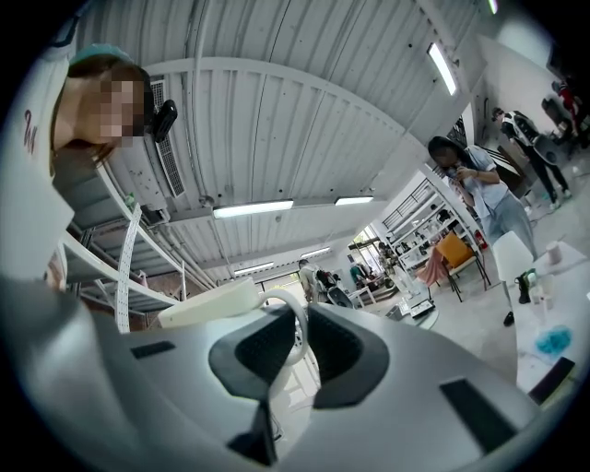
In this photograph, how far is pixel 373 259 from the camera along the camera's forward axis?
6.299 m

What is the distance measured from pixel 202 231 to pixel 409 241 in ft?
17.356

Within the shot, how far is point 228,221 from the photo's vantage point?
2.535 meters

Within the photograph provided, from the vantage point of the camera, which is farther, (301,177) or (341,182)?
(341,182)

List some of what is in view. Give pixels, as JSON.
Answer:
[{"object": "cream round cup", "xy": [207, 301]}]

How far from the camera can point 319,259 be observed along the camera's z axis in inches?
240.59

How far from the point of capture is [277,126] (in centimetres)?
148.3

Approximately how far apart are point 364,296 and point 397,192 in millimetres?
4046

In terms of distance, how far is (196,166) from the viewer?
4.814ft

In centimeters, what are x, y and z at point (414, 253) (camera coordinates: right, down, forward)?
(333.0, 56.5, 333.2)

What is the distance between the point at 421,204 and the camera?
3.063 metres

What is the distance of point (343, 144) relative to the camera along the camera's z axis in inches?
80.11

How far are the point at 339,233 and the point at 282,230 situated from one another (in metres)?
2.597

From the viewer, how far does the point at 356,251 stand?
666.9 cm

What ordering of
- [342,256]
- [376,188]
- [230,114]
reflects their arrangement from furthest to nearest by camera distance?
[342,256]
[376,188]
[230,114]

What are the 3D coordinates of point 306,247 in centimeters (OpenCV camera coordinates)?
(24.2, 43.5, 460.4)

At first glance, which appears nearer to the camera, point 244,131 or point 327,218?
point 244,131

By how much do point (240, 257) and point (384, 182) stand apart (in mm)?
4657
